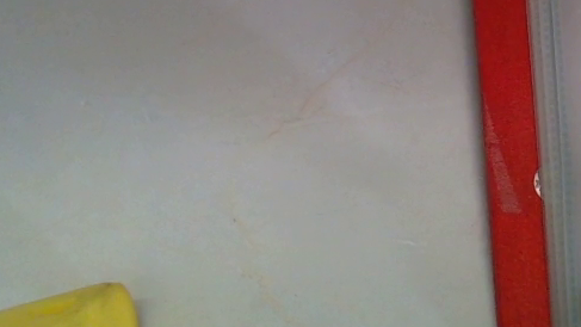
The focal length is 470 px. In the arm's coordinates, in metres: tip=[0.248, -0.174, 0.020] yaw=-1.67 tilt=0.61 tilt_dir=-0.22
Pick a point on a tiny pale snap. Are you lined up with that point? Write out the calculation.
Tiny pale snap: at (537, 184)
Spot straight below the gripper: (364, 299)
Gap right in the picture: about 0.039 m
Gap up in the picture: about 0.024 m
Picture right, in the arm's axes = (cos(yaw), sin(yaw)) = (cos(-1.67), sin(-1.67)) = (-0.099, -0.995)
Picture up, in the arm's axes = (-sin(yaw), cos(yaw)) = (0.995, -0.099)
Move = gap right * picture right + gap up * picture up = 0.039 * (-0.099, -0.995) + 0.024 * (0.995, -0.099) = (0.020, -0.041) m
Goal = tip + move = (0.248, -0.174) + (0.020, -0.041) = (0.268, -0.215) m
Distance to move = sqrt(0.020^2 + (-0.041)^2) = 0.046 m
Lined up (within 0.02 m)? 0.046 >= 0.02, so no
